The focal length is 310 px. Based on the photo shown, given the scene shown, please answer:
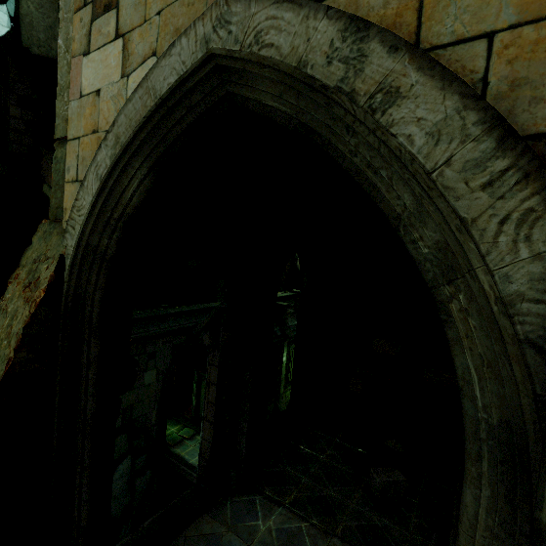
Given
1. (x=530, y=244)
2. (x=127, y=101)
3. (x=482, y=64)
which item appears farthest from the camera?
(x=127, y=101)

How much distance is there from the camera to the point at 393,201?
4.72ft

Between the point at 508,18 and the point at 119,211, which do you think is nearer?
the point at 508,18

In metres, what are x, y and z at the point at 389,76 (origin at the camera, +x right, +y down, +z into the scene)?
(0.49, -0.84, 1.31)

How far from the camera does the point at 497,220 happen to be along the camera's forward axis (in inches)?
44.3

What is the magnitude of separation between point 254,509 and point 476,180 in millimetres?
6148

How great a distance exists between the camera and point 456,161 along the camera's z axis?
3.89 feet

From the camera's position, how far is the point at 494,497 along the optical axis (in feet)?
4.12

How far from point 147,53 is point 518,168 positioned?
252cm

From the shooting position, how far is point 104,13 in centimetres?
260

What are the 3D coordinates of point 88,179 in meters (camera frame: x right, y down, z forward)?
(-1.59, -0.81, 2.64)

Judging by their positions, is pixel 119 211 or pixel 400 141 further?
pixel 119 211

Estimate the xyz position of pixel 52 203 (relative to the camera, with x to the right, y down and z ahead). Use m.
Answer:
(-2.37, -0.75, 3.29)

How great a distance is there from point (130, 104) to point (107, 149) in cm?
41

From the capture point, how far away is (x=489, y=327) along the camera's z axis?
1165 millimetres

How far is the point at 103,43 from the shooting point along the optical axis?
2608 millimetres

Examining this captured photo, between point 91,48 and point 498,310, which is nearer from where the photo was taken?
point 498,310

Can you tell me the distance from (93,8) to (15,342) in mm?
3013

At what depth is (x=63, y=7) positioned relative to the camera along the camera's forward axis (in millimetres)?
3099

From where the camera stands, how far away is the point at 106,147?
2477 mm

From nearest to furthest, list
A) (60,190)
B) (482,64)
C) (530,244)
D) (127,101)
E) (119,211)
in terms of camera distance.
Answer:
1. (530,244)
2. (482,64)
3. (127,101)
4. (119,211)
5. (60,190)

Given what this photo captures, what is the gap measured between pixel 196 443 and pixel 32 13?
71.8 ft

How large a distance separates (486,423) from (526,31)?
57.9 inches
